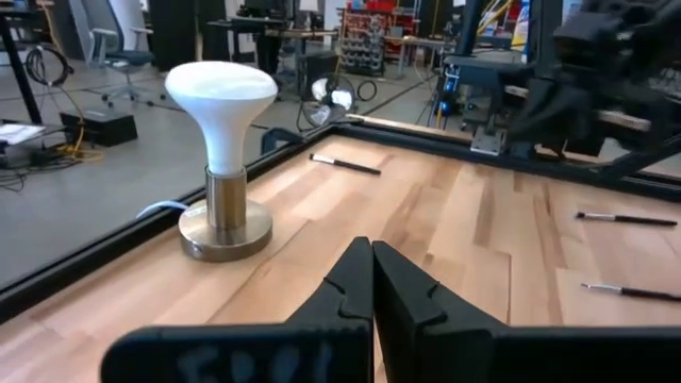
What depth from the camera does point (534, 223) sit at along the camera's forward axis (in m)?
0.446

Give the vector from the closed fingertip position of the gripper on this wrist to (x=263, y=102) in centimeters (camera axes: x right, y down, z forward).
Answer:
(-8.0, -10.0, 19.2)

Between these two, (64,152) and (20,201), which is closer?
(20,201)

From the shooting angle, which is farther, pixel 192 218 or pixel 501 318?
pixel 192 218

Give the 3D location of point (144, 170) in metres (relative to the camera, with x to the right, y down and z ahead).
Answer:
(-1.381, -0.166, 2.370)

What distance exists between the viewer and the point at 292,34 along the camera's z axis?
4.290m

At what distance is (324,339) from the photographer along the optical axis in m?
0.036

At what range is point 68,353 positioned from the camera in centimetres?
23.9

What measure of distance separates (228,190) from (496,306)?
0.273m

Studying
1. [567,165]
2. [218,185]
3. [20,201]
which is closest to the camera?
[218,185]

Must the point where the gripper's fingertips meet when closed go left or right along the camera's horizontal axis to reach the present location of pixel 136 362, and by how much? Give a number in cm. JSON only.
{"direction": "left", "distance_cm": 3.2}

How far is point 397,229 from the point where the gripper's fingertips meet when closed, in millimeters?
311

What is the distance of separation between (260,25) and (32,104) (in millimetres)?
2420

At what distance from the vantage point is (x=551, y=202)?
50.2 cm

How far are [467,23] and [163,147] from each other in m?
2.574

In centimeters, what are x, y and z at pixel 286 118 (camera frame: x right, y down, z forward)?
(-60.0, -80.2, 363.8)

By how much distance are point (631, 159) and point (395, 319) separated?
64.7cm

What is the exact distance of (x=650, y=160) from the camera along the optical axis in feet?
1.721

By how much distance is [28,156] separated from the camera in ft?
7.582

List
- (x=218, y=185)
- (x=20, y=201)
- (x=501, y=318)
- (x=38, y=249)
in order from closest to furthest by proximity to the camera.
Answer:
(x=501, y=318), (x=218, y=185), (x=38, y=249), (x=20, y=201)

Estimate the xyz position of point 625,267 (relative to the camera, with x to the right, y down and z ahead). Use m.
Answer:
(0.308, 0.080, 0.373)

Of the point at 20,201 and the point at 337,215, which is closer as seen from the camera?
the point at 337,215

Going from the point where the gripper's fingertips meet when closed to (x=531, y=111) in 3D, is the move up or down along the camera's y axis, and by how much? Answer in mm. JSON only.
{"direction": "up", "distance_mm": 110}

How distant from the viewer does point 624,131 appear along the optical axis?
1.104ft

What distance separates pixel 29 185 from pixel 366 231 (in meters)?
2.561

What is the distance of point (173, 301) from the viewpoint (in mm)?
288

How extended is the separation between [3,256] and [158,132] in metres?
1.734
